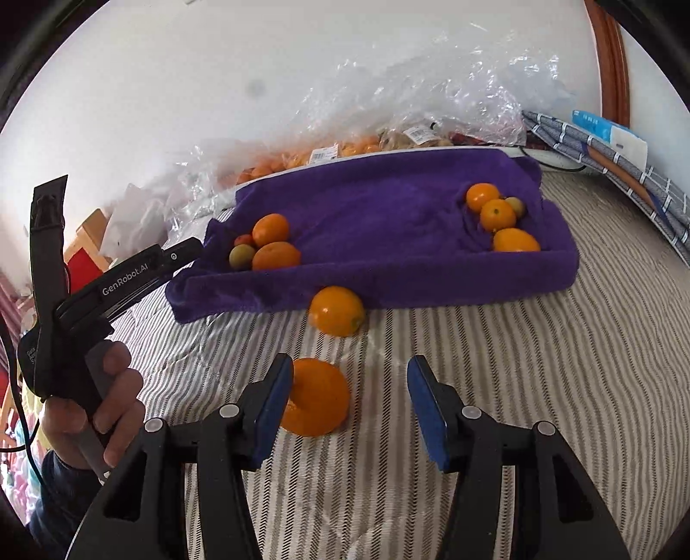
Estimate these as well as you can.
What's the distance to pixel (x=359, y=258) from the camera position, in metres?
0.221 metres.
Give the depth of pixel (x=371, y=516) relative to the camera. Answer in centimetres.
9.6 centimetres.
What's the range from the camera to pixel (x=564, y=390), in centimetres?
10.8 centimetres.
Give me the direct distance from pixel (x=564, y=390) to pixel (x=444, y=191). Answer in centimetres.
22.1 centimetres.
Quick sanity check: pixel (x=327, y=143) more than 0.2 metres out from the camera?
Yes.
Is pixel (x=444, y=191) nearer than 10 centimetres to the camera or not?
No.
